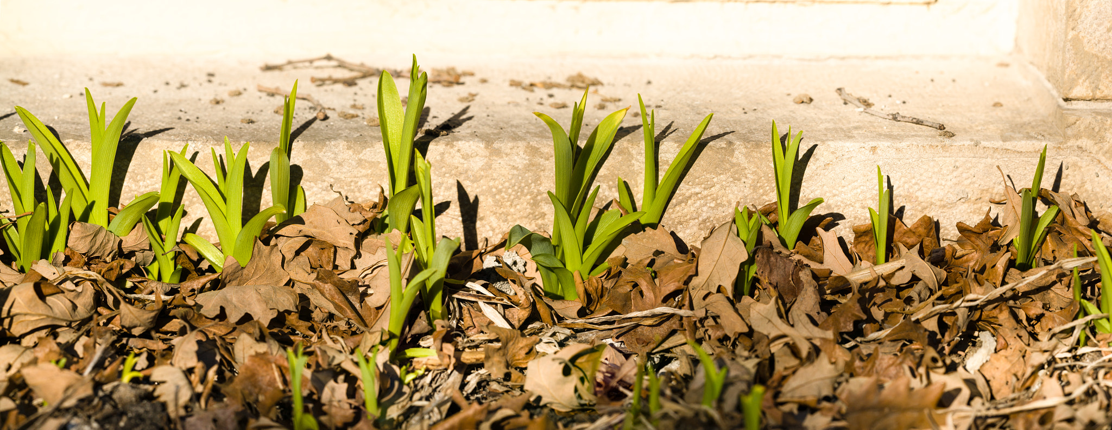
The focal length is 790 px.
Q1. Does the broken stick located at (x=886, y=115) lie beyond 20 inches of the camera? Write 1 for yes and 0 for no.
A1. 1

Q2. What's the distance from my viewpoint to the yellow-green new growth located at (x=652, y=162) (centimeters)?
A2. Roughly 59.7 centimeters.

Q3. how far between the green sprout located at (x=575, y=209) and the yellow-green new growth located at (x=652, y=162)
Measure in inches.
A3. Roughly 2.7 inches.

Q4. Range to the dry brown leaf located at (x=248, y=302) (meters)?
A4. Roughly 0.542 meters.

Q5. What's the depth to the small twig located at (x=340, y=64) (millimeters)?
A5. Roughly 865 millimeters.

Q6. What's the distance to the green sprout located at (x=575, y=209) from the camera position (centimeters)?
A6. Roughly 61.2 centimeters.

